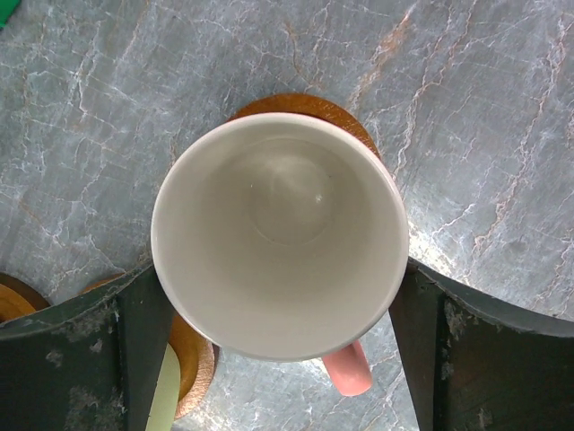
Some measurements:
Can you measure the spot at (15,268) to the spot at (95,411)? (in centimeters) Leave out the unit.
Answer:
21.4
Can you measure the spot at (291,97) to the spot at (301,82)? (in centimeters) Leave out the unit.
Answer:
1.6
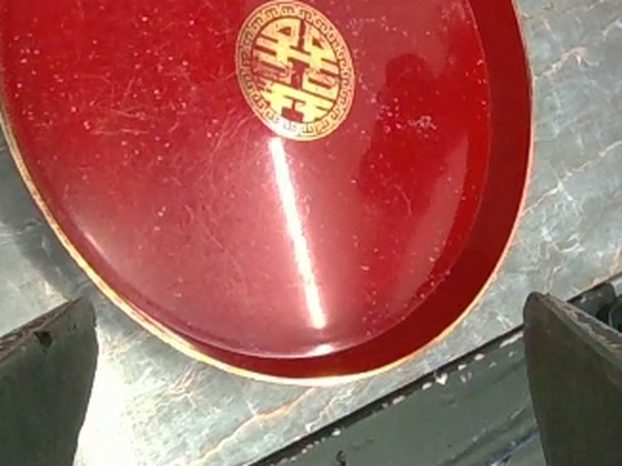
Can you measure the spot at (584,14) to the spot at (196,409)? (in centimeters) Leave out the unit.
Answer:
38.9
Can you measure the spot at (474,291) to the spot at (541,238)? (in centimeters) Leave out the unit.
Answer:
10.1
